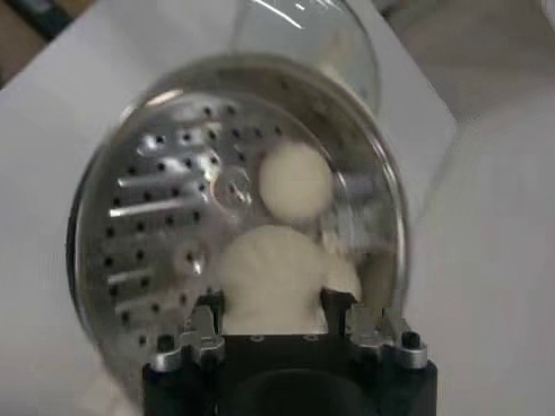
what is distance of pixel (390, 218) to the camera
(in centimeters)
38.1 centimeters.
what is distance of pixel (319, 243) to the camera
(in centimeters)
40.1 centimeters.
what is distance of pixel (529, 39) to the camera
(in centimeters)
84.3 centimeters.
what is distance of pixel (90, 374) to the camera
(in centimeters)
40.4 centimeters.
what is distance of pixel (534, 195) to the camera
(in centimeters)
59.1 centimeters.
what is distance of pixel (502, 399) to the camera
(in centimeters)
43.8 centimeters.
